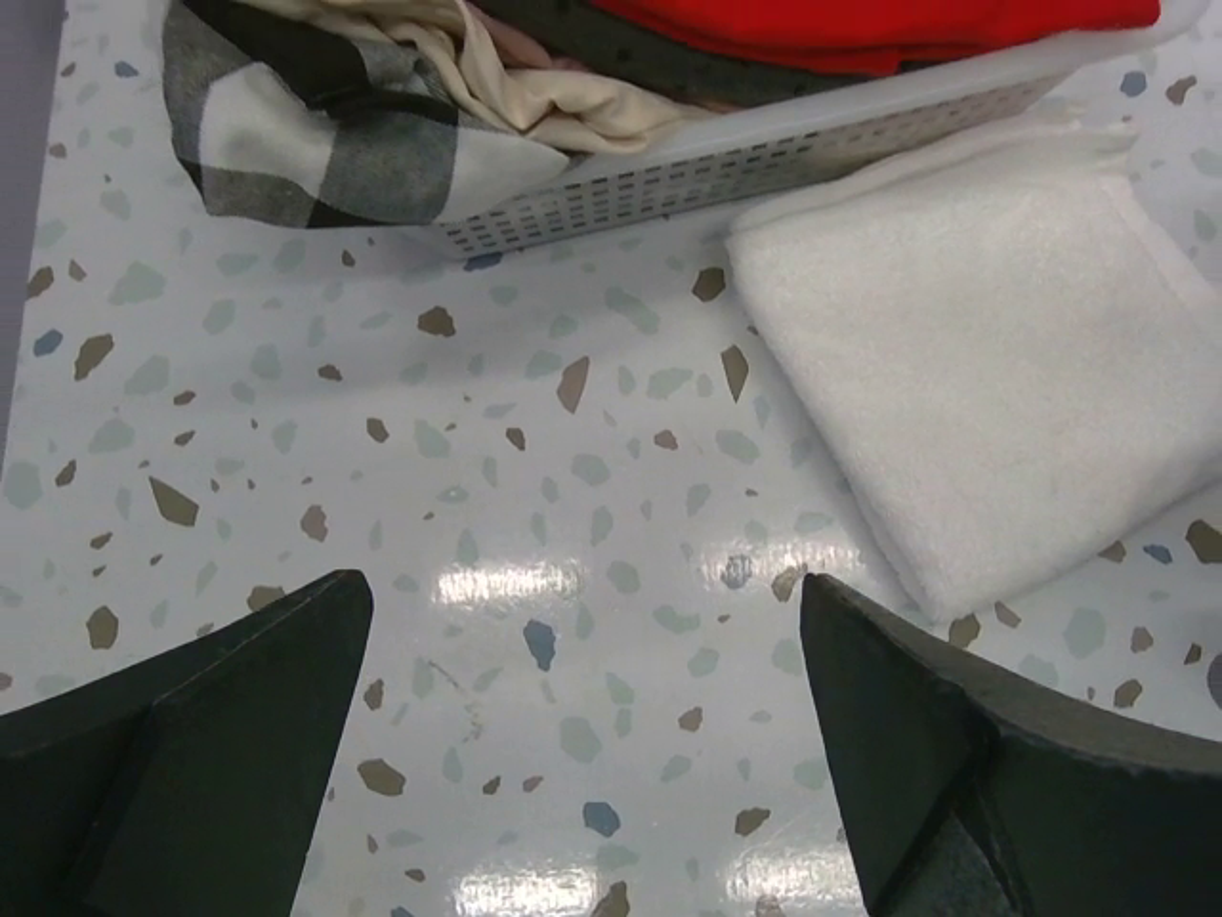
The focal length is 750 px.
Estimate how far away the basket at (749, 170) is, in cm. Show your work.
Real size ≈ 25.5 cm
Opposite edges: (420, 240), (1075, 69)
Apparent size = √((1075 − 420)² + (240 − 69)²) = 677 px
Distance from the camera = focal length × real size ÷ apparent size = 750 × 25.5 ÷ 677 = 28.2 cm
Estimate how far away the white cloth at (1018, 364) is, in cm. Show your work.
Real size ≈ 18.1 cm
Opposite edges: (902, 156), (1115, 537)
Apparent size = √((1115 − 902)² + (537 − 156)²) = 436 px
Distance from the camera = focal length × real size ÷ apparent size = 750 × 18.1 ÷ 436 = 31.1 cm
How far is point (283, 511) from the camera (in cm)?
33.7
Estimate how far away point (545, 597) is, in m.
0.321
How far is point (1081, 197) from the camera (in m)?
0.315
